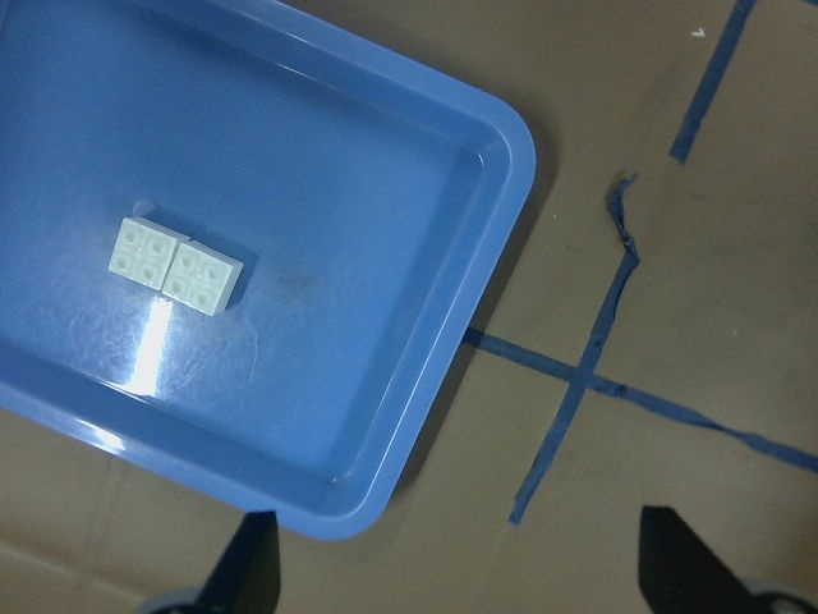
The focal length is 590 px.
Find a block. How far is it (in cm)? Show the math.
Position in the image: (202, 275)
Endpoints: (172, 264), (230, 291)
Span in the image = sqrt((230 - 172)^2 + (291 - 264)^2) = 64 px
Actual span: about 3.5 cm
Distance from the camera = focal length * actual span / span in the image = 590 * 3.5 / 64 = 32.3 cm
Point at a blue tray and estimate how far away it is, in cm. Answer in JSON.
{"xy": [364, 179], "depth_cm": 34.0}
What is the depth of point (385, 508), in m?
0.372
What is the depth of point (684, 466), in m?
0.359
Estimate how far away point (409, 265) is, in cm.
34.7
